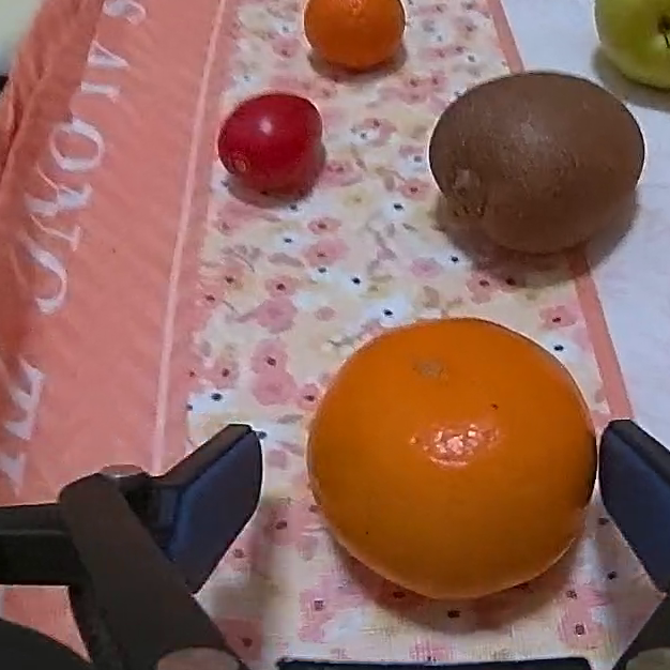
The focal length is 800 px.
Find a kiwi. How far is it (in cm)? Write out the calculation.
Pixel: (536, 156)
Endpoints: (451, 102), (620, 210)
Apparent span = √((620 − 451)² + (210 − 102)²) = 201 px
Physical span ≈ 5.4 cm
Distance = focal length × physical span ÷ apparent span = 800 × 5.4 ÷ 201 = 21.5 cm
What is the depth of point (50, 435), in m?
0.182
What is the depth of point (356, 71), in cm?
28.7
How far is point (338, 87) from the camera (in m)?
0.280
